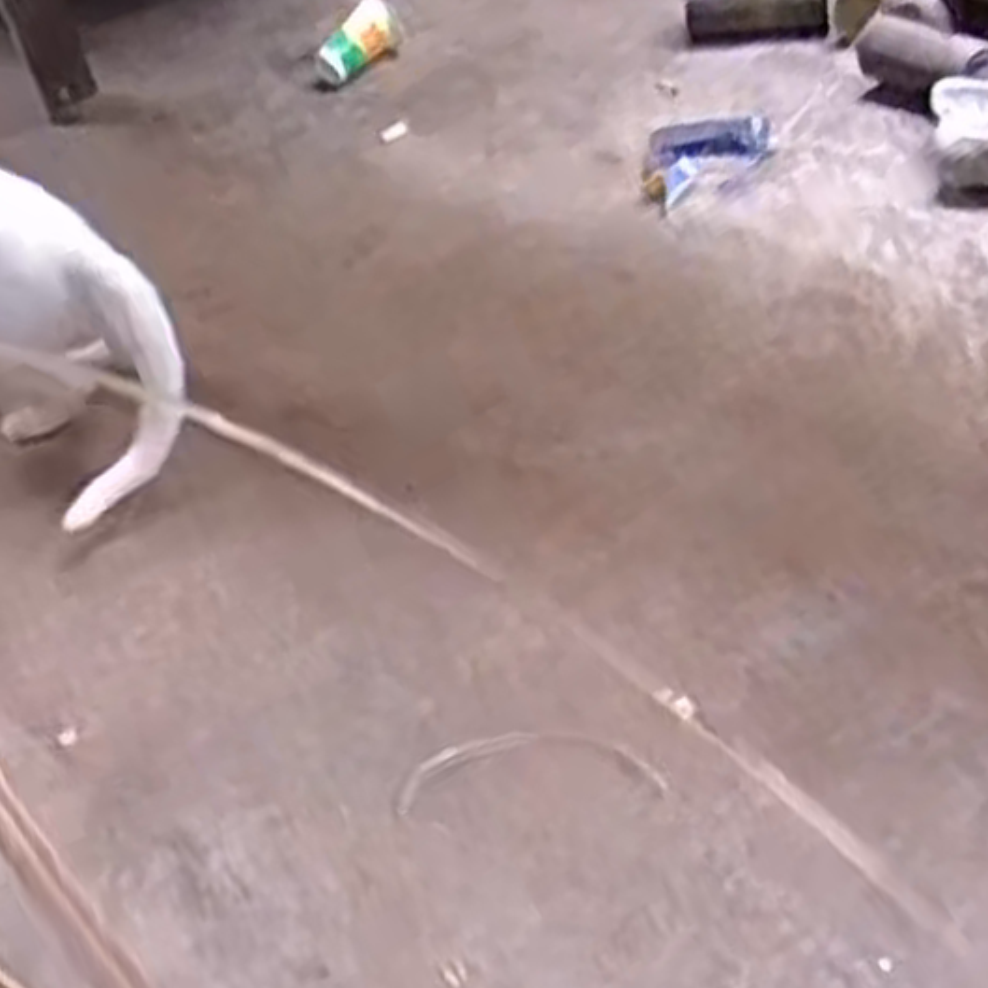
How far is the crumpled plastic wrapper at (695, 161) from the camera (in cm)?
143.4
